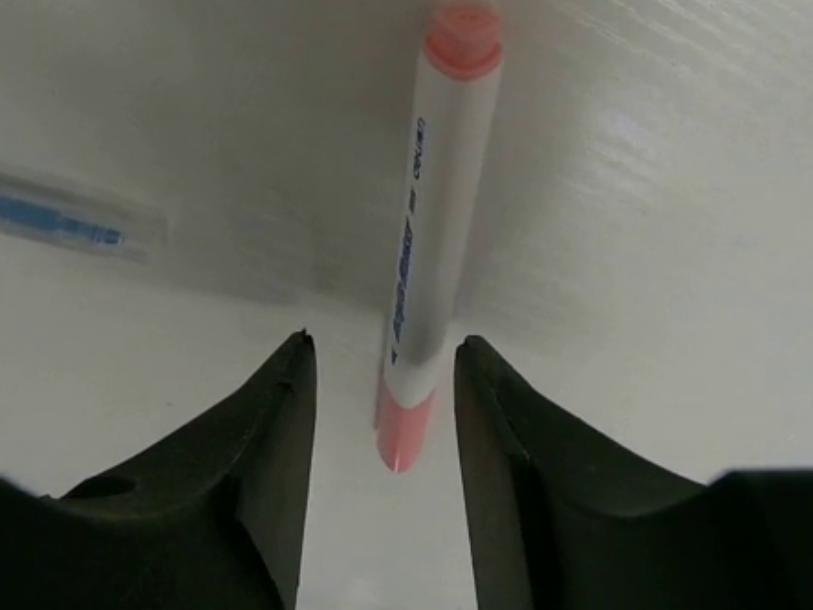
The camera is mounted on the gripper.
Does a 0.03m opening suffice to grasp the pink pen across its width? Yes or no?
Answer: yes
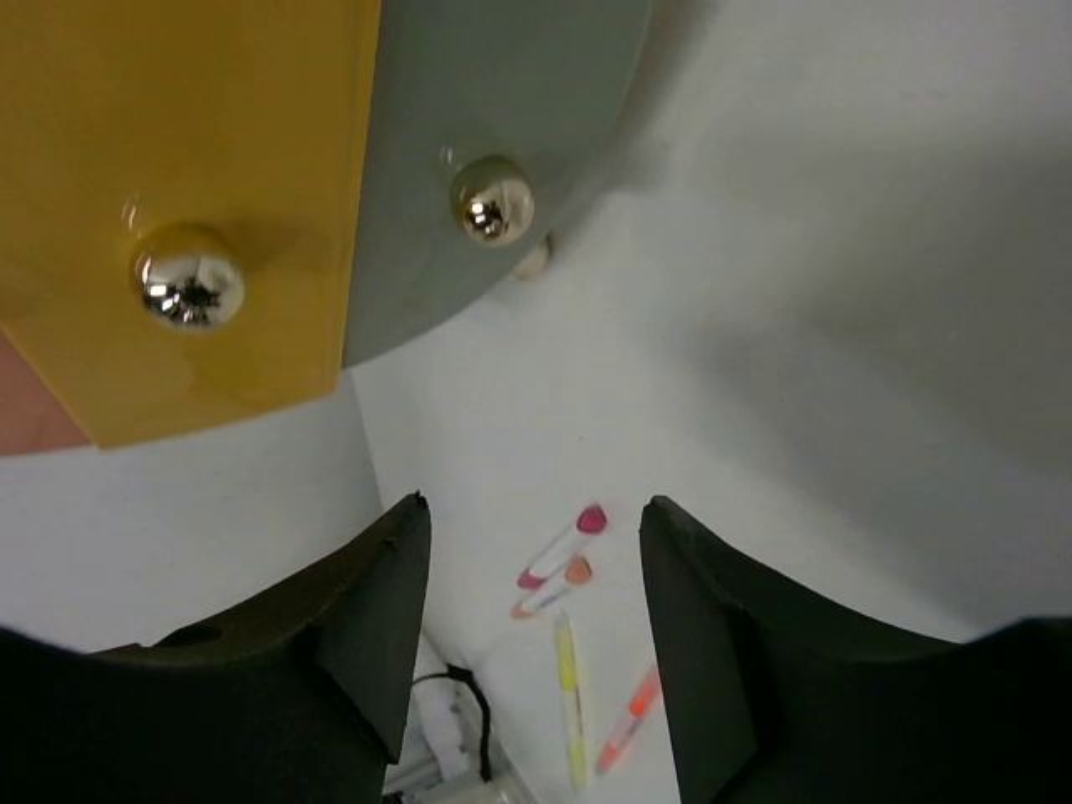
Does a 0.05m opening suffice to grasp the metal knob near (493, 201) across its width? Yes or no?
Answer: yes
